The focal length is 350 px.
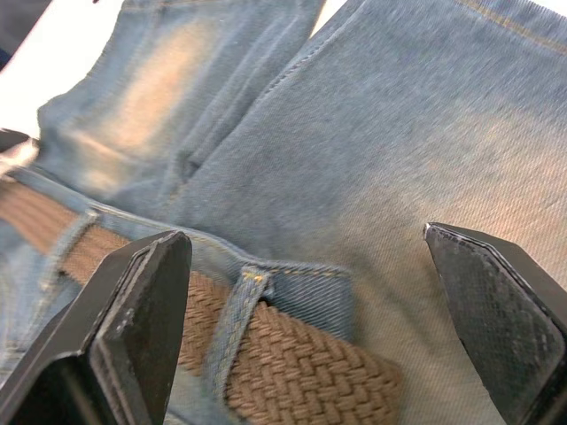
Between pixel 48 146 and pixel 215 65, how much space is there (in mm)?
193

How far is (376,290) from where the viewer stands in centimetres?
11.2

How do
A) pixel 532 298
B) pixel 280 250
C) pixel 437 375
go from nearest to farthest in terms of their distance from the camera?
1. pixel 532 298
2. pixel 437 375
3. pixel 280 250

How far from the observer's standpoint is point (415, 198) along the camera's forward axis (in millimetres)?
121

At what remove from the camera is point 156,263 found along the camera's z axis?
73mm

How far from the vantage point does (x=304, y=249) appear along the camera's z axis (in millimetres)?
127

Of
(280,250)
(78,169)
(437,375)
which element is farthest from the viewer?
(78,169)

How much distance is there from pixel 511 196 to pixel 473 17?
0.080m

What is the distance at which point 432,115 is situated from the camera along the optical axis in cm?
13.2

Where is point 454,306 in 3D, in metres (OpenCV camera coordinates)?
(0.044, 0.025, 0.087)

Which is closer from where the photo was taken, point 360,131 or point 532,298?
point 532,298

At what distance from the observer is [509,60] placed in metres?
0.127

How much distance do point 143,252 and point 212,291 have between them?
0.165 ft

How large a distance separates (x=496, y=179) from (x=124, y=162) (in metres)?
0.229

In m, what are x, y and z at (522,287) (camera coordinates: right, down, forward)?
(0.045, 0.015, 0.063)

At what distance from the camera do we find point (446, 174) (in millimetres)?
121

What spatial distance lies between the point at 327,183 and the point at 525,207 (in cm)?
6.7

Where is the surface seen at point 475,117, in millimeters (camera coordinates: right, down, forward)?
(71, -34, 125)

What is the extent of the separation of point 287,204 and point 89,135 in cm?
23.6

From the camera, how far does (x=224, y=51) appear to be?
24.2 centimetres

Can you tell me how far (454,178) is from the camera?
120mm

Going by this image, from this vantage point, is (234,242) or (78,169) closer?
(234,242)
